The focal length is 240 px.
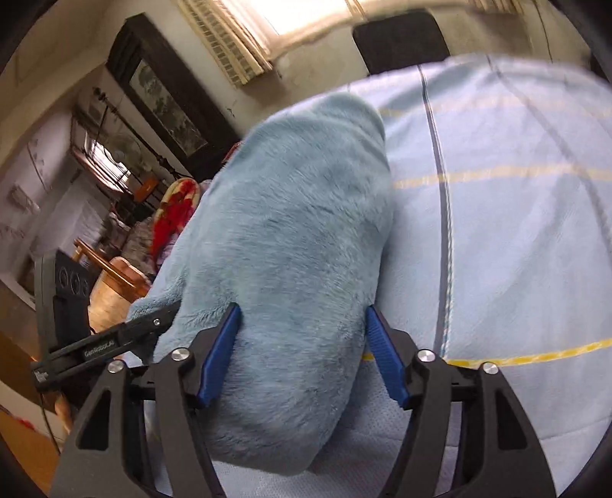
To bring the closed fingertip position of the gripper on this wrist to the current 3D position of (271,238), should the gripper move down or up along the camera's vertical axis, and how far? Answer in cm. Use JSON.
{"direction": "up", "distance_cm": 4.3}

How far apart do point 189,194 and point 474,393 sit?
150.6 centimetres

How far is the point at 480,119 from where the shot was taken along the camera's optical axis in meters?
0.19

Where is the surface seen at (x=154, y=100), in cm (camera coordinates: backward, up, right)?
(-114.2, 104.7, -103.3)

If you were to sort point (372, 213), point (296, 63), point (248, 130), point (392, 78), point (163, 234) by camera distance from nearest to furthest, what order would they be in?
point (372, 213)
point (392, 78)
point (296, 63)
point (163, 234)
point (248, 130)

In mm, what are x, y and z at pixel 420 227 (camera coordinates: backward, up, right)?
(-168, 18, 93)

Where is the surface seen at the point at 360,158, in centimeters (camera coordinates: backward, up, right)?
(-14.9, 6.3, 4.0)

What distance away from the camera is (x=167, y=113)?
48.63 inches

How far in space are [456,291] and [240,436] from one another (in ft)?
0.48

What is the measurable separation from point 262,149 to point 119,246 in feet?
12.27

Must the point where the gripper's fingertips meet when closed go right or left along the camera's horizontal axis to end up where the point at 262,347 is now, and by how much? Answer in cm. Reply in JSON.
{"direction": "left", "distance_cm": 1.9}

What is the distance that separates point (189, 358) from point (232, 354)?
0.03 meters

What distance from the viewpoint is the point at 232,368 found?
0.09 meters

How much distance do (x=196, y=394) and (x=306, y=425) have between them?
0.05 m

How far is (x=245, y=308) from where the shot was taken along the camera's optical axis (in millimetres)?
109

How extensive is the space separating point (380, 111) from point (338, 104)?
0.502 ft

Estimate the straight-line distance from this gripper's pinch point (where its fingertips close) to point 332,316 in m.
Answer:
0.03

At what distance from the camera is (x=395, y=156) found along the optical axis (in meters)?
0.23

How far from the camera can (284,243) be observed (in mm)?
120

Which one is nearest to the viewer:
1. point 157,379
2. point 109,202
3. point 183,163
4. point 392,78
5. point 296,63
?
point 157,379

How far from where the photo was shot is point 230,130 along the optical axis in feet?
4.58

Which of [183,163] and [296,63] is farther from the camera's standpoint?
[183,163]

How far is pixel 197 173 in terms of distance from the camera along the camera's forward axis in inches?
66.08

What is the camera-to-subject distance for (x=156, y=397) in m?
0.05

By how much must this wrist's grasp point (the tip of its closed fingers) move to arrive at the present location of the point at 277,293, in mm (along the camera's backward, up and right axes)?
(18, 16, -13)

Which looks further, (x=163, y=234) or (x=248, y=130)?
(x=248, y=130)

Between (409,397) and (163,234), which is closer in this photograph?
(409,397)
